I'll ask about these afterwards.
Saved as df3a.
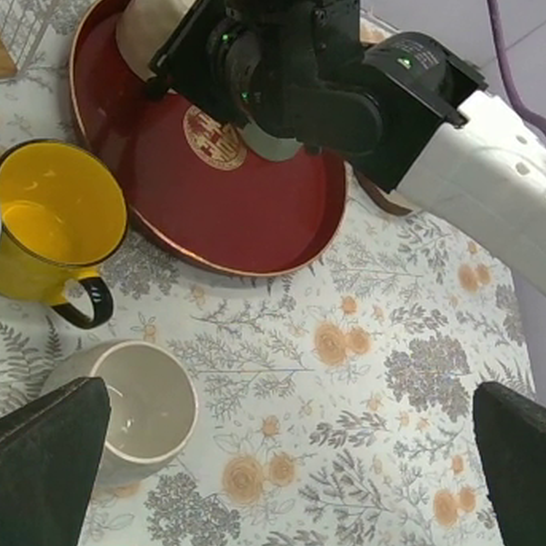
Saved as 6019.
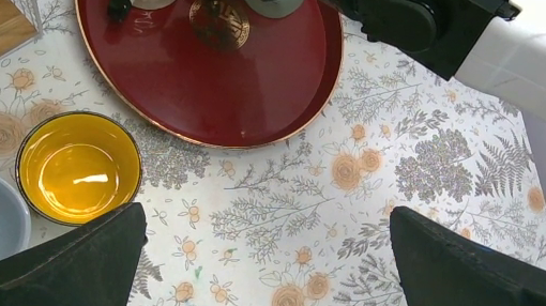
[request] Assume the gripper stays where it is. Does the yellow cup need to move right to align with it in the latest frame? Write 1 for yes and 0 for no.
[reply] 1
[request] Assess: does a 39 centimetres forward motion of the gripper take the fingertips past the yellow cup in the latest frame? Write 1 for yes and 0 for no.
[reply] 1
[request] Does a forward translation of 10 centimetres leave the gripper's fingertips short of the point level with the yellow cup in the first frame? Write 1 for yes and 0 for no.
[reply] 1
